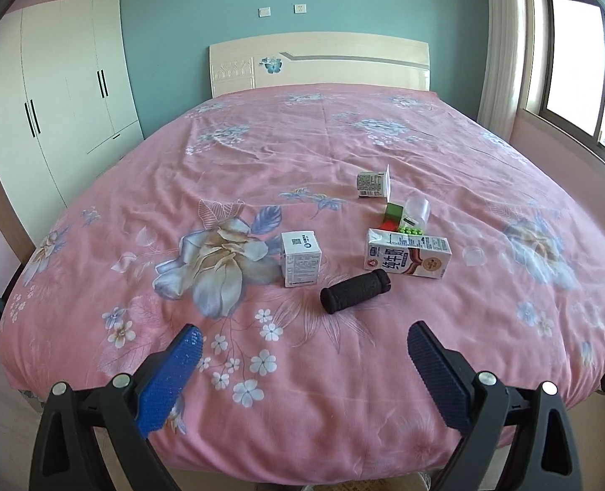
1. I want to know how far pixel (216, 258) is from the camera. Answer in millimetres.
I'd say 378 mm.
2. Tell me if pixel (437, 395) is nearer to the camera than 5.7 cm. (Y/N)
N.
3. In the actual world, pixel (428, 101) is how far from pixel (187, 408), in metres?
Close to 1.907 m.
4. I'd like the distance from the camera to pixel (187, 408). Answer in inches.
Looks like 8.4 in.
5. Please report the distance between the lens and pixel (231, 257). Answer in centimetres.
I'd say 37.6 cm.
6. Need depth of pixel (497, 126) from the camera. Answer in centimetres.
Approximately 142.8 cm.
